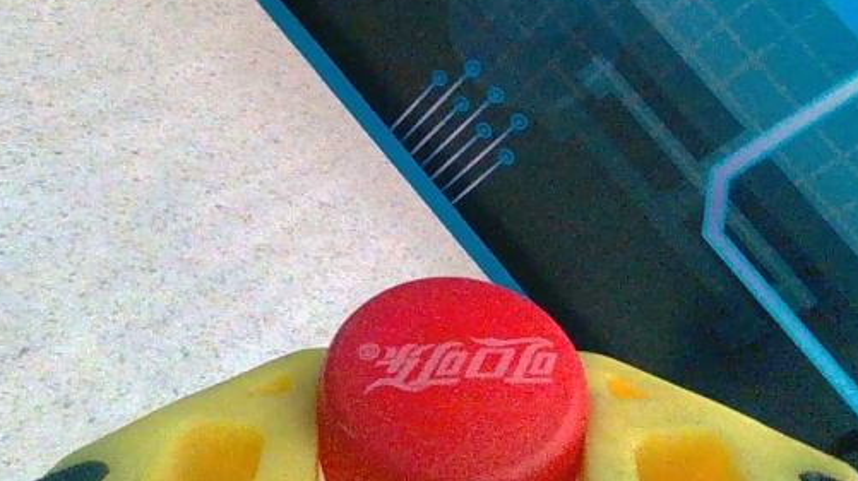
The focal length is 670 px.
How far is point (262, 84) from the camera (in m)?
0.681
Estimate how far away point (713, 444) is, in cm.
6.9
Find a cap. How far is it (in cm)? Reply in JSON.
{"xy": [456, 401], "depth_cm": 7.4}
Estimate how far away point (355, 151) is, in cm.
70.5
